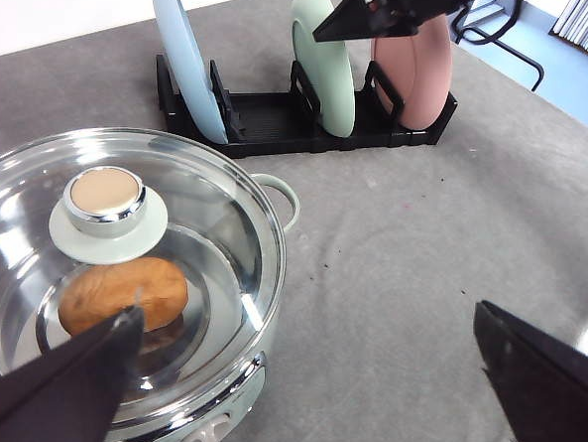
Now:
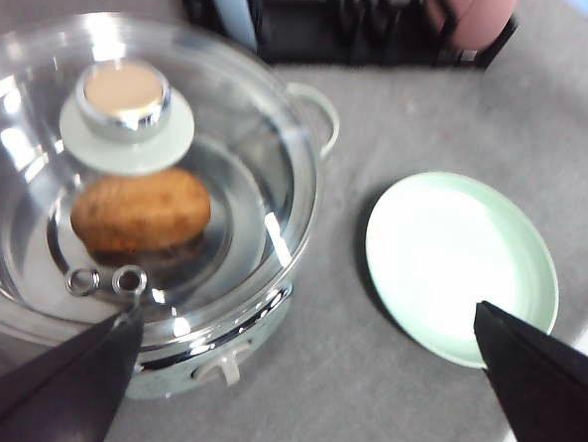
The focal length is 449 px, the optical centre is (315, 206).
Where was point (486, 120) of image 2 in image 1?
[441, 189]
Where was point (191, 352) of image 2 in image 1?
[172, 425]
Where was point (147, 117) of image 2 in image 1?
[125, 213]
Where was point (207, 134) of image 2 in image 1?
[182, 223]
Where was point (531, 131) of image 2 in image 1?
[484, 195]
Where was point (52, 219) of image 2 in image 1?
[40, 313]
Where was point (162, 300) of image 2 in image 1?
[146, 386]
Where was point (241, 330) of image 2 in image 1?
[217, 402]
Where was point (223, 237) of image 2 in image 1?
[201, 318]
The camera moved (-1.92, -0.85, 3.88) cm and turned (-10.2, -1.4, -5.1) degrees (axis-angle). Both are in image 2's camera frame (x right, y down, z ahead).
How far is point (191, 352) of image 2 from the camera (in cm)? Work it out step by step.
Same point in image 1: (172, 425)
Lens distortion: small
Without the rotation = (172, 425) rotated by (10.2, 1.4, 5.1) degrees = (179, 320)
Shift in y = 320 - 352 = -32 px
Pixels from centre = 320 - 206 = 114 px
Depth = (focal length * move down - pixels from centre * move ahead) / shift = (449 * (-0.85) - 114 * 3.88) / (-32) = (-381.65 - 442.32) / (-32) = -823.97 / (-32) = 25.7 cm
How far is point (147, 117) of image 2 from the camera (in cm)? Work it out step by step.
Same point in image 1: (125, 213)
Lens distortion: small
Without the rotation = (125, 213) rotated by (10.2, 1.4, 5.1) degrees = (139, 116)
Shift in x = 139 - 147 = -8 px, too small to triangulate
Depth ≈ 23.5 cm
